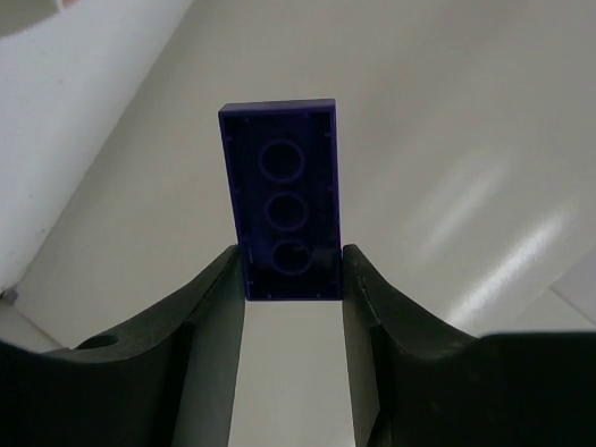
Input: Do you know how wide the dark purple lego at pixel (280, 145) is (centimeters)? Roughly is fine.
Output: Somewhere near 3cm.
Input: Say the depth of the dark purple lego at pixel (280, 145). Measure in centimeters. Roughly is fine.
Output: It's about 12cm away.
